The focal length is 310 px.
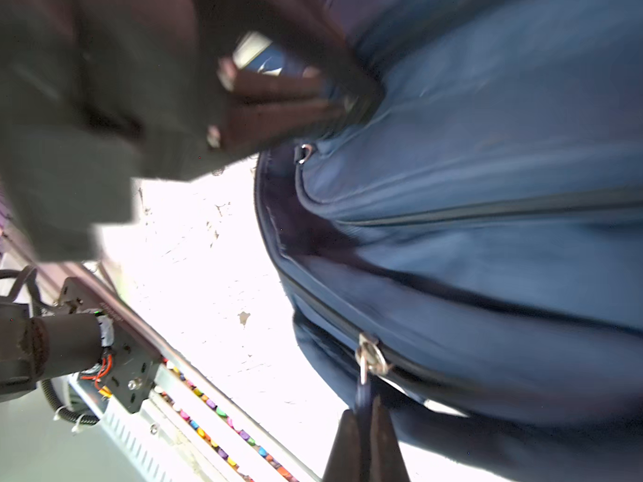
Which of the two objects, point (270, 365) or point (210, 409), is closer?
point (270, 365)

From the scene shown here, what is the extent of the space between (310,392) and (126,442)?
0.253 meters

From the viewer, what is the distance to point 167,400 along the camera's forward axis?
368mm

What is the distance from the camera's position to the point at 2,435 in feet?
1.714

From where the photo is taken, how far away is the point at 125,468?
1.252 feet

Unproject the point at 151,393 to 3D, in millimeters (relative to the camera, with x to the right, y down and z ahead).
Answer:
(-185, 159, 374)

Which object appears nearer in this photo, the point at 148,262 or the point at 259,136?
the point at 259,136

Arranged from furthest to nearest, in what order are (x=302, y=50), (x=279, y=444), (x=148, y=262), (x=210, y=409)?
(x=148, y=262) → (x=210, y=409) → (x=279, y=444) → (x=302, y=50)

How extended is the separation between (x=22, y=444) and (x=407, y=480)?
64.4cm

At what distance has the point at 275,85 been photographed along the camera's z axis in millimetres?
118

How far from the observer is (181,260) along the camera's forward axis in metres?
0.372

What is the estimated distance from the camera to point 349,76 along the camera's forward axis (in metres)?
0.104

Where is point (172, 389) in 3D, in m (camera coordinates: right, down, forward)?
(-0.156, 0.150, 0.359)

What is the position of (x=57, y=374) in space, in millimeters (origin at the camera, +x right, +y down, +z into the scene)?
(-275, 132, 370)

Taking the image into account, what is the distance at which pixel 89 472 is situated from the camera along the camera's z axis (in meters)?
0.411

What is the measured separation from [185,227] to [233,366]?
6.04 inches

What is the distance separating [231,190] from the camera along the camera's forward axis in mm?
344

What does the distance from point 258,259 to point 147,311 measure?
0.549 ft

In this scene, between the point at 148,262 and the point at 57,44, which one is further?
the point at 148,262

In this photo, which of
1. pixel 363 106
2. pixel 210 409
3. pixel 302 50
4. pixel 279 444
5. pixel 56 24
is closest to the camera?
pixel 56 24

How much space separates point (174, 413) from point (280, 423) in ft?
0.450

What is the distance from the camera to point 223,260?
34.1 cm

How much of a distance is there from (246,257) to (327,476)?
0.270 m
